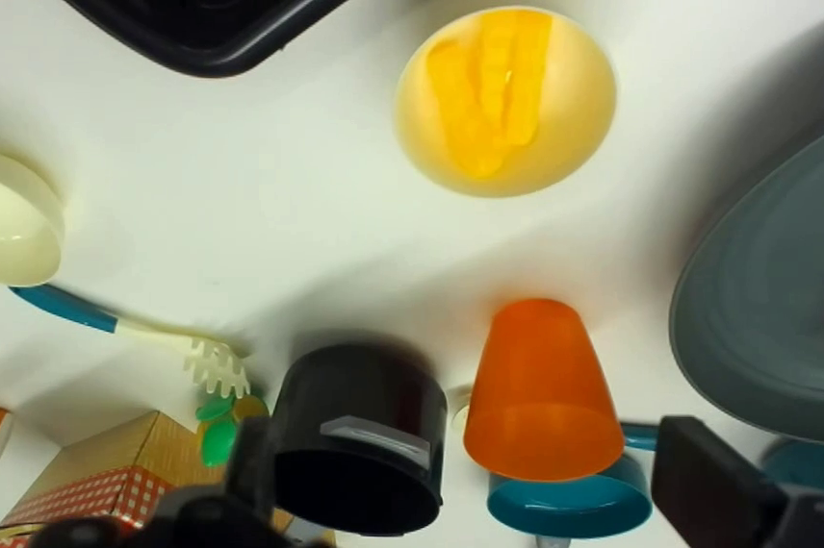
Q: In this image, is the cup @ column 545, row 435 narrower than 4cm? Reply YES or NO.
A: NO
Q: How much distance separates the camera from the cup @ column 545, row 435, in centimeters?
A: 38.9cm
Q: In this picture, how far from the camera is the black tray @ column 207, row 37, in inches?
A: 10.9in
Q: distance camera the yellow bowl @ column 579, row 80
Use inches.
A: 10.6in
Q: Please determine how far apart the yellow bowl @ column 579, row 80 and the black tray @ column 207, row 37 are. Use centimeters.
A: 14.4cm
